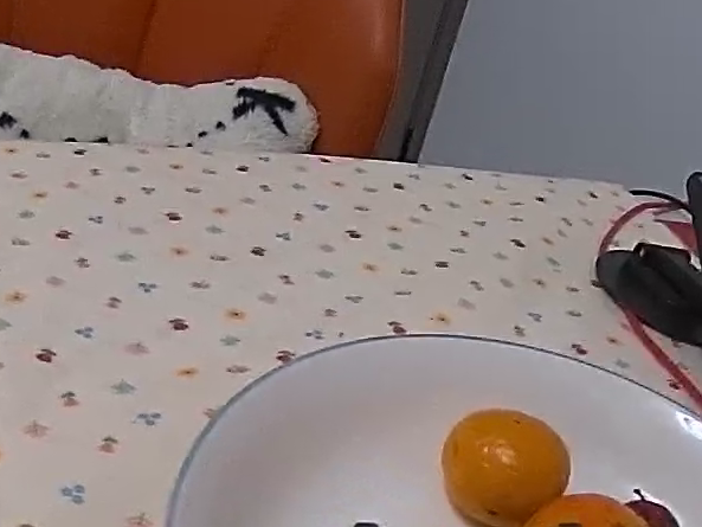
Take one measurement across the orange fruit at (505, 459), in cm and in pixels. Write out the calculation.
True span ≈ 3.8 cm
Opposite edges: (451, 502), (549, 426)
Span in the image = √((549 − 451)² + (502 − 426)²) = 124 px
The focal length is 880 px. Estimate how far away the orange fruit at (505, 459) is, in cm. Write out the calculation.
Depth = focal length × true span ÷ span in the image = 880 × 3.8 ÷ 124 = 27.0 cm
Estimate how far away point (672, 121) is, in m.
1.24
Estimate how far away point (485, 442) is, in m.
0.26
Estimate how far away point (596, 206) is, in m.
0.55
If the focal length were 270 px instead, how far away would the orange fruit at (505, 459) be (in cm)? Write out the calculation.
Depth = focal length × true span ÷ span in the image = 270 × 3.8 ÷ 124 = 8.3 cm
